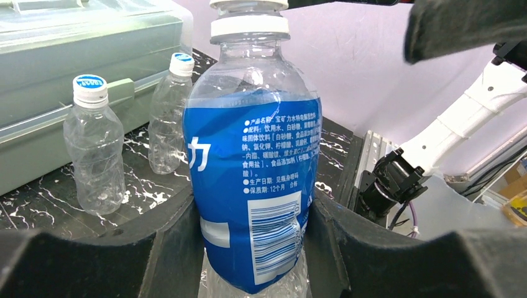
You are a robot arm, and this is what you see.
Do you know how wide the blue-and-white cap seen at (181, 61) is?
A. 14 millimetres
B. 31 millimetres
C. 68 millimetres
B
So how far is the plain bottle seen at (94, 131) from the blue-and-white cap seen at (181, 61)?
A. 144 millimetres
B. 217 millimetres
A
Which one is farther, camera-wise: the plain bottle seen at (94, 131) or the blue-and-white cap seen at (181, 61)?
A. the blue-and-white cap
B. the plain bottle
A
What distance is the blue label seen at (253, 143) from the camera at?
A. 13 millimetres
B. 46 millimetres
C. 24 millimetres
D. 88 millimetres
D
